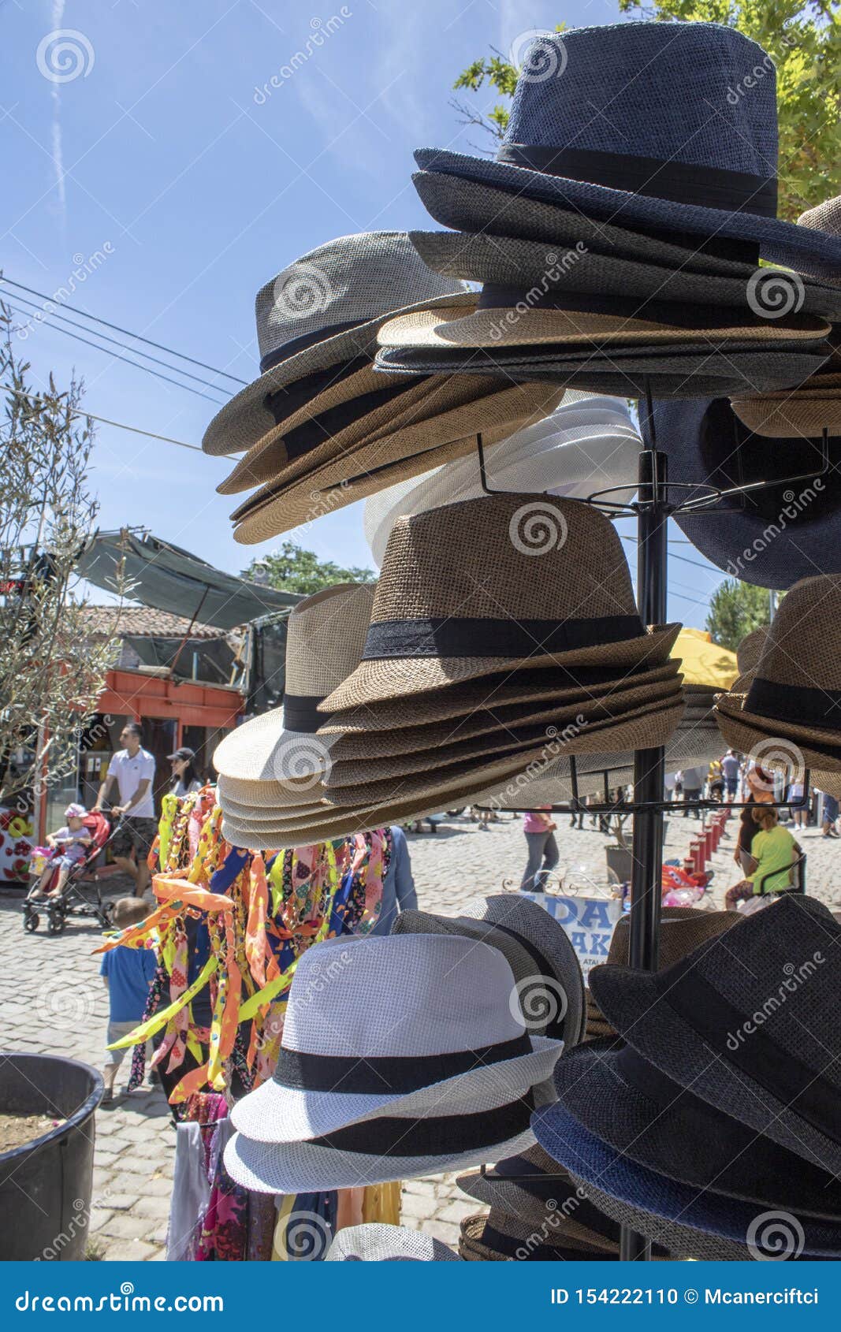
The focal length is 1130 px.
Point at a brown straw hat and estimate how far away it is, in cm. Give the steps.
Location: (489, 700)
Endpoints: (318, 731), (679, 662)
Apparent size = √((679 - 318)² + (731 - 662)²) = 368 px
Physical size ≈ 24.4 cm
Distance = focal length × physical size / apparent size = 1130 × 24.4 / 368 = 74.9 cm
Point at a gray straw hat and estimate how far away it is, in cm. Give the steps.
Location: (324, 325)
Endpoints: (202, 445), (409, 243)
Apparent size = √((409 - 202)² + (445 - 243)²) = 289 px
Physical size ≈ 25.1 cm
Distance = focal length × physical size / apparent size = 1130 × 25.1 / 289 = 98.1 cm
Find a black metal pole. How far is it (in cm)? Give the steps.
Location: (646, 757)
Endpoints: (640, 1256), (653, 451)
Apparent size = √((653 - 640)² + (1256 - 451)²) = 805 px
Physical size ≈ 64.1 cm
Distance = focal length × physical size / apparent size = 1130 × 64.1 / 805 = 90.0 cm
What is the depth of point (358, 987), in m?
0.905
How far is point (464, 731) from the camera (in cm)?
73.6
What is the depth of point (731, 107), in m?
0.748
